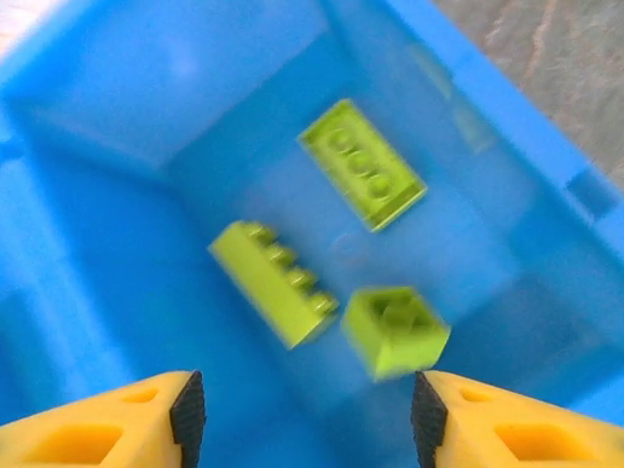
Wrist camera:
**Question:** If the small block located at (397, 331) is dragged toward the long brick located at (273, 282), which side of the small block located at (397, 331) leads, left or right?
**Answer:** Left

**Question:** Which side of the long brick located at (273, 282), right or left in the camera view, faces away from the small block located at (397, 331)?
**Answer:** Left

